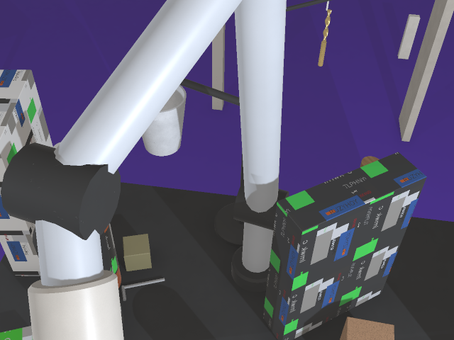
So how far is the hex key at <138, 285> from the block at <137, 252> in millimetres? 55 mm.
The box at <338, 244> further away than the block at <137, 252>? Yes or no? No.
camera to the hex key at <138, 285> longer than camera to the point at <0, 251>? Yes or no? No.
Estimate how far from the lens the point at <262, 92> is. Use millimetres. 561 mm.
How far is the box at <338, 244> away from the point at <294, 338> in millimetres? 214 mm.
